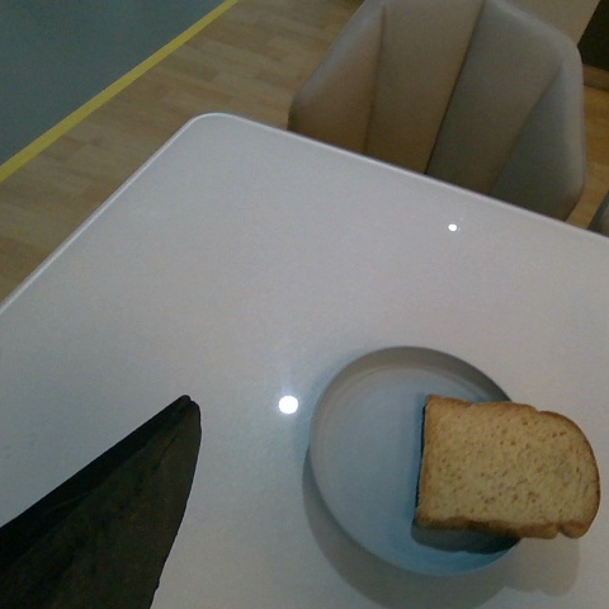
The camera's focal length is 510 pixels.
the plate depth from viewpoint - 44.0 cm
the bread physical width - 13.5 cm
